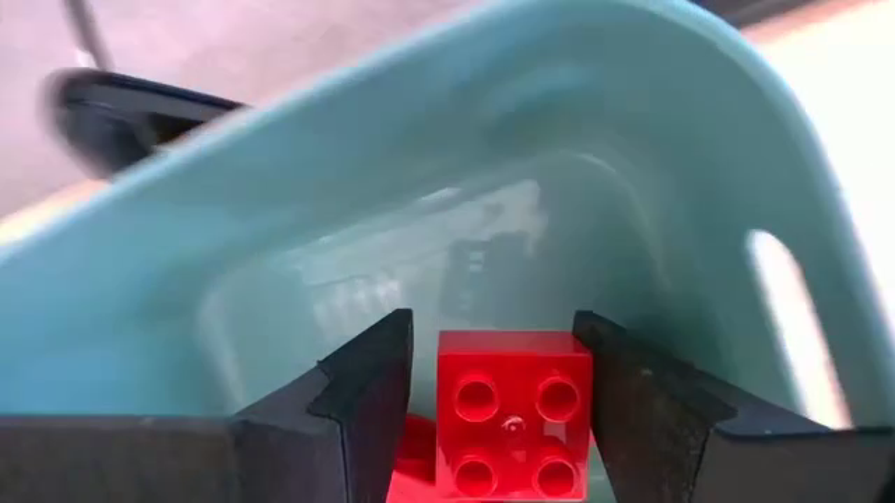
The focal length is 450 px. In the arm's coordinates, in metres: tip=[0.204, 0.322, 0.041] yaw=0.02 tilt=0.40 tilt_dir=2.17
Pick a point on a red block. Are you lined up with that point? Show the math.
Red block: pixel (513, 411)
Spot straight below the gripper: (493, 334)
Error right in the image ≈ 0.007 m
Error up in the image ≈ -0.012 m
Image right, in the arm's axes = (cos(yaw), sin(yaw)) = (cos(0.02), sin(0.02)) = (1.000, 0.020)
Image up, in the arm's axes = (-sin(yaw), cos(yaw)) = (-0.020, 1.000)
Move = error right × image right + error up × image up = 0.007 × (1.000, 0.020) + (-0.012) × (-0.020, 1.000) = (0.007, -0.012) m
New position = tip + move = (0.204, 0.322) + (0.007, -0.012) = (0.211, 0.310) m
Distance to move = √(0.007² + (-0.012)²) = 0.014 m
Lined up (within 0.02 m)? 0.014 < 0.02, so yes
